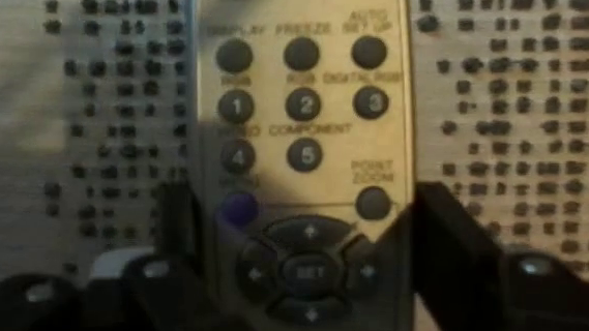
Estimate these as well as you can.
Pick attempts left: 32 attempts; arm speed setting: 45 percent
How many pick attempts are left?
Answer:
32 attempts
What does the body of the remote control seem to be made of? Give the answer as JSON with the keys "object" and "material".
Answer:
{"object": "remote control", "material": "plastic"}
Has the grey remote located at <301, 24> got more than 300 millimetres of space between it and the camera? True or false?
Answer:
false
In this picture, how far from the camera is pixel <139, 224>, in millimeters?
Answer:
about 244 millimetres
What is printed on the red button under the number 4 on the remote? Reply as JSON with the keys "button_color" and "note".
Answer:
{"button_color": "purple", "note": "The button under the 4 is purple, not red, and no print can be made out on the button itself."}
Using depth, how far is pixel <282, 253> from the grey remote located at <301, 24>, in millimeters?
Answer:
about 47 millimetres
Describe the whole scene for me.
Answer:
A remote control with dark round buttons and a ring of arrow buttons lies on a pale surface covered in rows of small dark marks. Dark gripper parts come in from the lower left and lower right, on either side of the remote. The picture is rather blurry.
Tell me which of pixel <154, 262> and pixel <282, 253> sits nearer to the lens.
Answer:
pixel <154, 262>
